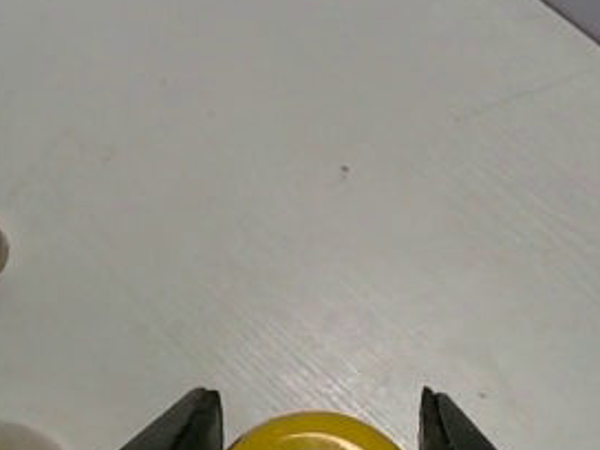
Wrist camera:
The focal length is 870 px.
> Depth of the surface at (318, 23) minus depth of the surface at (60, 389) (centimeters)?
7.7 centimeters.
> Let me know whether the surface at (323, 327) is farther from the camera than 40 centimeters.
Yep.
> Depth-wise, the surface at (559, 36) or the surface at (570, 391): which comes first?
The surface at (570, 391).
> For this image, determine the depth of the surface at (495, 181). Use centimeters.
50.3 centimeters.
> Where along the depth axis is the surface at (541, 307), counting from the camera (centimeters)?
47.1 centimeters.
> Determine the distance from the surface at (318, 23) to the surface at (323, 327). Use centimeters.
19.6 centimeters.
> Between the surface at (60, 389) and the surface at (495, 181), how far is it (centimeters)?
27.2 centimeters.
